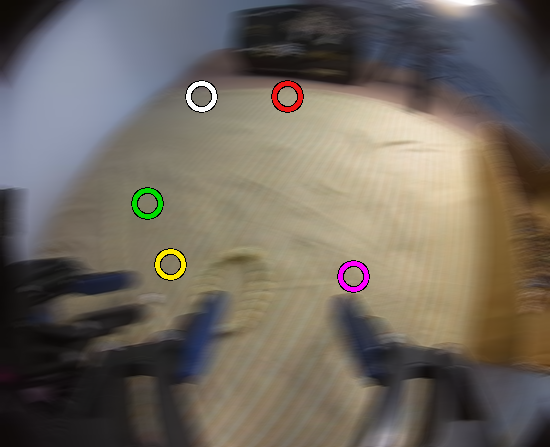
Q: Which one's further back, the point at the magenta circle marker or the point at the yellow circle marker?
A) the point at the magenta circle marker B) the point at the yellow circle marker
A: B
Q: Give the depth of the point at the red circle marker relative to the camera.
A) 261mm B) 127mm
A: A
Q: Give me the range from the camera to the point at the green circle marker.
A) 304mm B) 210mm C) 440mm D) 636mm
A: B
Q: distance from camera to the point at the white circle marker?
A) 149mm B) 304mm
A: B
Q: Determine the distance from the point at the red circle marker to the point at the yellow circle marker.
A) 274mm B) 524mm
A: A
